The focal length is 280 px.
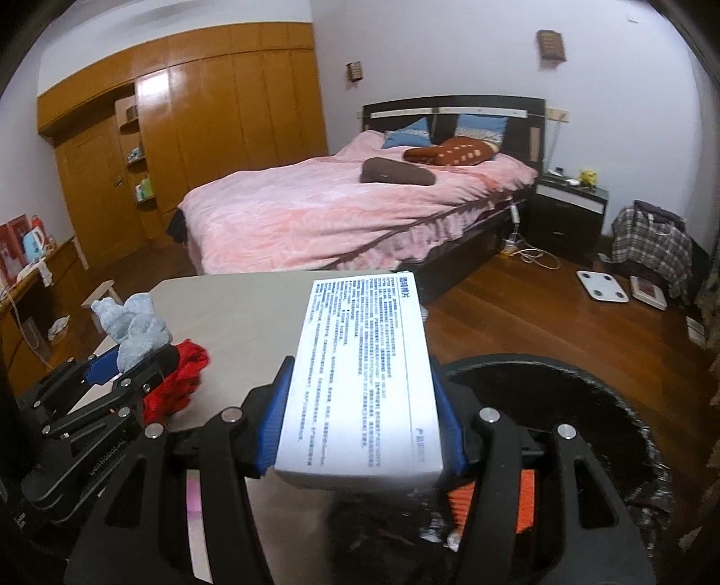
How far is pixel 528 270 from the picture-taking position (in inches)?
52.25

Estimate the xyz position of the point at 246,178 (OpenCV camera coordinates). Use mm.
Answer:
(-756, -770, 1602)

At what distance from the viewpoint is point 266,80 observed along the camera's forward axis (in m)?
2.389

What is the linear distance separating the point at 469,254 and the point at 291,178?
1021 millimetres

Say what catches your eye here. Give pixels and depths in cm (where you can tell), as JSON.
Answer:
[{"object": "white printed box", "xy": [360, 374], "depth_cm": 9.6}, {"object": "orange mesh scrap", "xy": [524, 500]}, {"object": "black-lined trash bin", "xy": [608, 405]}]

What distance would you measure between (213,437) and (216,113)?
3.378 metres

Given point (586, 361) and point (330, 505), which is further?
point (586, 361)

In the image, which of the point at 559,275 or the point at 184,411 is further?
the point at 559,275

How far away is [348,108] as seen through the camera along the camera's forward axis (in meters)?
2.707

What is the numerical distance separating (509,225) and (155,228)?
3453mm

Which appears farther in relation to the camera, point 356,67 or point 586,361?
point 356,67

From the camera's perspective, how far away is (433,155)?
54.39 inches

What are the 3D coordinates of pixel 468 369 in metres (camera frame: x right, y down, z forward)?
(0.113, 0.078, 0.270)

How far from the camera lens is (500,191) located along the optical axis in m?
1.238

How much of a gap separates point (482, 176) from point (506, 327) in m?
0.735

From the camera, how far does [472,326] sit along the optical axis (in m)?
1.043

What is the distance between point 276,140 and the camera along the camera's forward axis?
9.439 ft

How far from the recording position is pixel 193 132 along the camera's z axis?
2188 mm
